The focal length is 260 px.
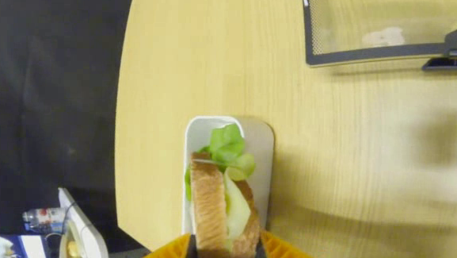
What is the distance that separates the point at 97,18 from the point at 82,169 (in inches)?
27.38

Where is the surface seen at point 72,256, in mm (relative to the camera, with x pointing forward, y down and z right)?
(657, 507, -546)

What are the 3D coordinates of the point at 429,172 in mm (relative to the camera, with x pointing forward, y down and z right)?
(140, 35, 148)

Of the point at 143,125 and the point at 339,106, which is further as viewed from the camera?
the point at 143,125

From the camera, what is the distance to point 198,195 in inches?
4.84

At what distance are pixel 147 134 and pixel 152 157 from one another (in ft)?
0.132

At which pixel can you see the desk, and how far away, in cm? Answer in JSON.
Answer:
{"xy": [366, 162], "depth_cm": 17.5}

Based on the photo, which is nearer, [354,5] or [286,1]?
[354,5]

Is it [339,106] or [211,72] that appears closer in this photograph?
[339,106]

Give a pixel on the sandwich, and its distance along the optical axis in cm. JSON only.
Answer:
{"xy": [223, 218], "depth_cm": 11.7}

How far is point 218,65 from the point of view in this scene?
0.925ft

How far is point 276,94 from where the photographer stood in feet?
0.759

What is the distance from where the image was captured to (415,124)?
150 mm

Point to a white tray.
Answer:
(256, 143)

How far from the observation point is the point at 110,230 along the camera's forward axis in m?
0.983

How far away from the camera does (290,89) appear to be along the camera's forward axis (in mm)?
222

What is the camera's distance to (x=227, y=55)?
272 mm

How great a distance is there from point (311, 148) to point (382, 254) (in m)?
0.124

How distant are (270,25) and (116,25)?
2.741 feet

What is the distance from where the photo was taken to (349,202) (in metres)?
0.182
